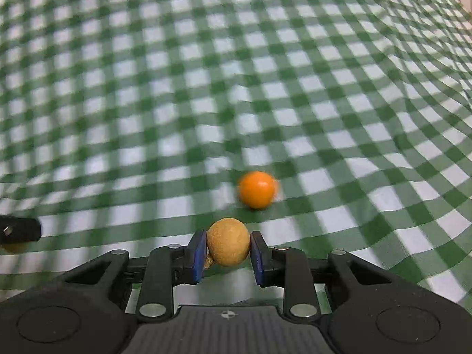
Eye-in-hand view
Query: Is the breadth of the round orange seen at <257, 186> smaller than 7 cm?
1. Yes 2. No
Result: 1
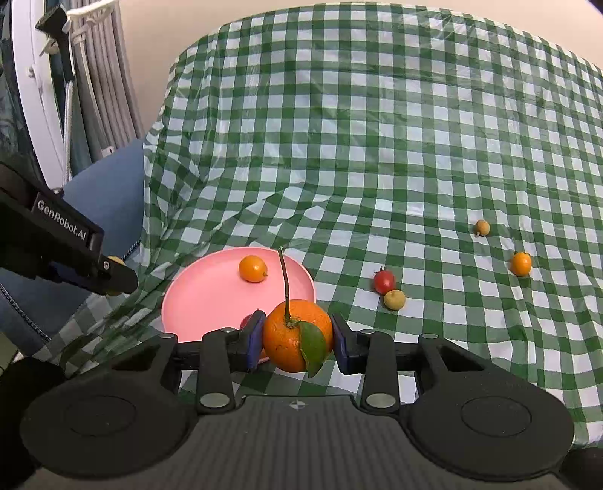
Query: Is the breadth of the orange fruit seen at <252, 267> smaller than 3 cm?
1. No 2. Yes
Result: 1
